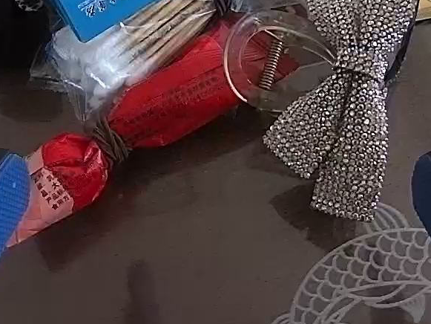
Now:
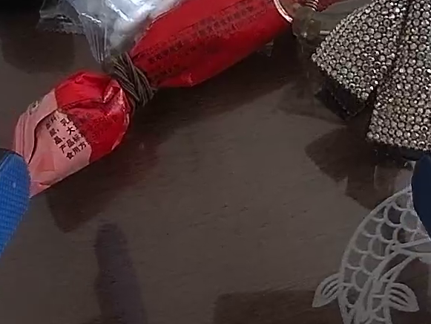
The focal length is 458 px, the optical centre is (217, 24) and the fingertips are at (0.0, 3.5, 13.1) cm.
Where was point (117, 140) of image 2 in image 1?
[96, 193]
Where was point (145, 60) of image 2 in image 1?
[121, 124]
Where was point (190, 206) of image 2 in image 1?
[161, 251]
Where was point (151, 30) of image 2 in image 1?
[126, 96]
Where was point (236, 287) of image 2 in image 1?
out of view
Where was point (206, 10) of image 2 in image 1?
[175, 80]
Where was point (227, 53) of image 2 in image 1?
[194, 118]
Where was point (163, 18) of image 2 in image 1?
[138, 85]
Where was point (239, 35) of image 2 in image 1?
[204, 103]
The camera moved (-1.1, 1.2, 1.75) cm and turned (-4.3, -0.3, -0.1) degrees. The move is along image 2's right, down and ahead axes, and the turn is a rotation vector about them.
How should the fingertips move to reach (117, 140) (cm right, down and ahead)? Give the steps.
Same point in image 1: (96, 193)
Lens distortion: too large to triangulate
Depth ≈ 13.9 cm
Right of the camera = (x − centre x) × depth / focal length = (117 − 217) × 13.9 / 458 = -3.0 cm
Down from the camera = (y − centre y) × depth / focal length = (140 − 24) × 13.9 / 458 = 3.5 cm
Offset = (right, down, depth) − fingertips = (-3.0, 3.5, 13.9) − (0.0, 3.5, 13.1) = (-3.0, 0.0, 0.8) cm
Would closing now pinch that exact spot? maybe
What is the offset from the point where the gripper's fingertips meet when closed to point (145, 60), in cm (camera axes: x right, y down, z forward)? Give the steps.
Same point in image 1: (121, 124)
Lens distortion: too large to triangulate
Depth ≈ 14.3 cm
Right of the camera = (x − centre x) × depth / focal length = (145 − 217) × 14.3 / 458 = -2.2 cm
Down from the camera = (y − centre y) × depth / focal length = (60 − 24) × 14.3 / 458 = 1.1 cm
Offset = (right, down, depth) − fingertips = (-2.2, 1.1, 14.3) − (0.0, 3.5, 13.1) = (-2.2, -2.4, 1.2) cm
Would closing now pinch that exact spot? no
